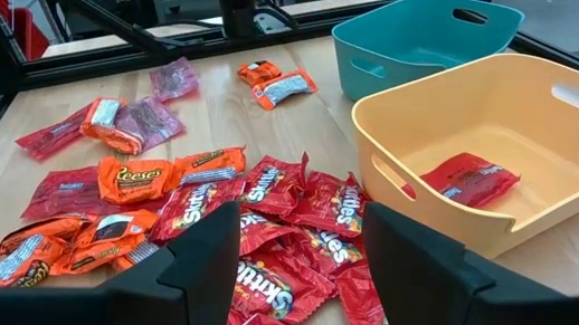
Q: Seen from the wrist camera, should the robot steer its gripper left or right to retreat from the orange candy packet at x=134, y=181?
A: right
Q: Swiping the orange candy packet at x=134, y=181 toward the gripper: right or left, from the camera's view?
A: right
